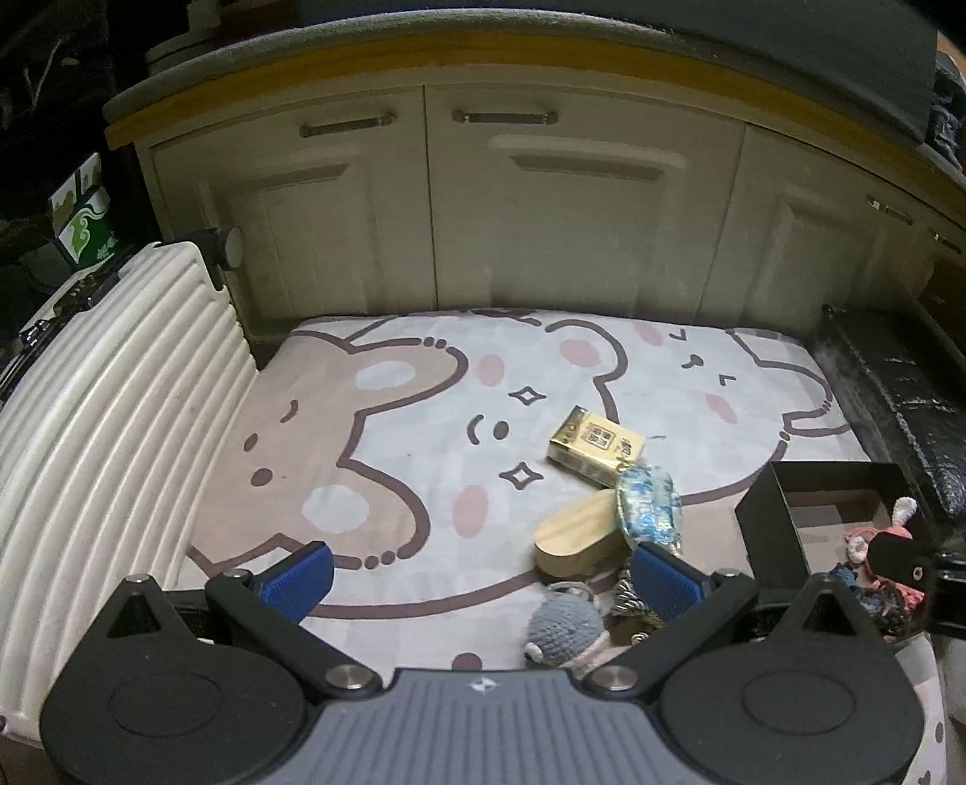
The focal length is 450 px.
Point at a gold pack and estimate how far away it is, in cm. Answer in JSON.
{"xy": [598, 444], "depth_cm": 38.4}
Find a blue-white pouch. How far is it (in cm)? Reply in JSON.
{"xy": [649, 505], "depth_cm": 29.7}
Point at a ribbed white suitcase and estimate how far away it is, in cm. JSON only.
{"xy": [109, 387], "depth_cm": 26.4}
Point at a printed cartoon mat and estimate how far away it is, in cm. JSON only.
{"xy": [423, 387], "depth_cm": 47.2}
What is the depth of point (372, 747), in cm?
4.6
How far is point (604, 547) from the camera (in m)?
0.320
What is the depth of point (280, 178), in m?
0.423
